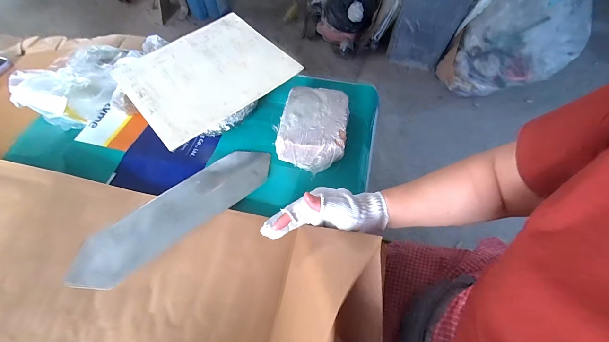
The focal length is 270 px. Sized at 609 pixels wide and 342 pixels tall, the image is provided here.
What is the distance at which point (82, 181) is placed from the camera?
0.458m

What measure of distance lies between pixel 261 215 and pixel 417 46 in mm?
1343

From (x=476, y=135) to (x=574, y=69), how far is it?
721mm

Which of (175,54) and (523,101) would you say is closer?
(175,54)

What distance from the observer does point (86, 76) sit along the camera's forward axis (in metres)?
0.517

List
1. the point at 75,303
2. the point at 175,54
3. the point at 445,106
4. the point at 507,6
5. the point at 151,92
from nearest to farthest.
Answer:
the point at 75,303 → the point at 151,92 → the point at 175,54 → the point at 507,6 → the point at 445,106

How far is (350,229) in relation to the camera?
0.375 meters

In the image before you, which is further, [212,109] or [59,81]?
[59,81]

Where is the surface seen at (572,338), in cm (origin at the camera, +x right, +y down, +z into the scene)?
(16.6, 10.4, 16.9)

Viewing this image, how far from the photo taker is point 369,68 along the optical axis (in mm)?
1554

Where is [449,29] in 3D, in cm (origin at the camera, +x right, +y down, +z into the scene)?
(70.1, -68.2, 131.6)

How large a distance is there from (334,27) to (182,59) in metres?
1.372

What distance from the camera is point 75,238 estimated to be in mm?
411

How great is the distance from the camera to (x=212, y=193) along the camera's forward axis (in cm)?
45.7

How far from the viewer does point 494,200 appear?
352mm

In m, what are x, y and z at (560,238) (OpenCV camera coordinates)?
(0.188, 0.050, 0.200)

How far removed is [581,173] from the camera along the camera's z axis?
20.3 centimetres

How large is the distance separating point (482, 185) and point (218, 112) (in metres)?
0.410

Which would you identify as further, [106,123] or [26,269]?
[106,123]

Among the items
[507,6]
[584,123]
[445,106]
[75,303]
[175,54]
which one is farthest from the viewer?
[445,106]

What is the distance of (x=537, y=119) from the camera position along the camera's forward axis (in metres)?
0.296

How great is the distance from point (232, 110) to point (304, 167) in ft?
0.529
